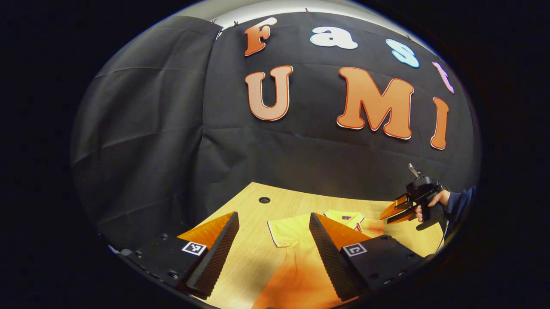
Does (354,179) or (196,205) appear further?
(196,205)

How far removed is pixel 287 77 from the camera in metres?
0.56

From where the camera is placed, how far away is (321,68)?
1.591ft

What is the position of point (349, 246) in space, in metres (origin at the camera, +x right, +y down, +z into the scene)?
(0.051, 0.071, 0.065)

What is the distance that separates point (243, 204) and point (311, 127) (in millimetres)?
509

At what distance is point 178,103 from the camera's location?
58.9 centimetres

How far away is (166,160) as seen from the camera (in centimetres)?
57.4

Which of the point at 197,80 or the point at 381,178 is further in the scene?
the point at 197,80

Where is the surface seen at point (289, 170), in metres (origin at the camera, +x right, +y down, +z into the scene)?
(0.081, 0.086, 0.732)

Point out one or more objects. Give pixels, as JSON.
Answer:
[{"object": "orange shirt", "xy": [296, 266]}, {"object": "black cloth wall", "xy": [142, 141]}, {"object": "counter", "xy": [240, 261]}, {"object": "dark sleeve", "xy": [459, 201]}]

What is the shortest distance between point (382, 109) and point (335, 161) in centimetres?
36.4

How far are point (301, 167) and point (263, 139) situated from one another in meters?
0.27

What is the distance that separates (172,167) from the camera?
604 millimetres

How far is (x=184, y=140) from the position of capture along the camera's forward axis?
2.181ft

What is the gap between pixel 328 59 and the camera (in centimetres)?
45.1

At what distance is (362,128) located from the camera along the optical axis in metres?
0.51

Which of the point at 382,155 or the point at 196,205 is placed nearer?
the point at 382,155

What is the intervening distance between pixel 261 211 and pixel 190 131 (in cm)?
63.4
